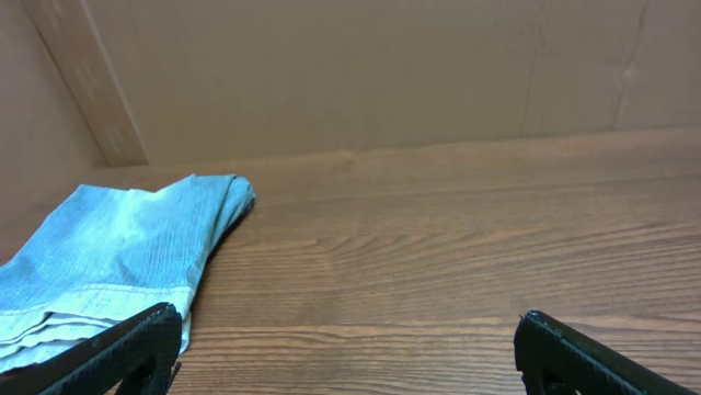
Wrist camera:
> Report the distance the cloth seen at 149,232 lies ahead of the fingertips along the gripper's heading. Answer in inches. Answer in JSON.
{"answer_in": 10}
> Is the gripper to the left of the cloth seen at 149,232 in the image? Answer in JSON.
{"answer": false}
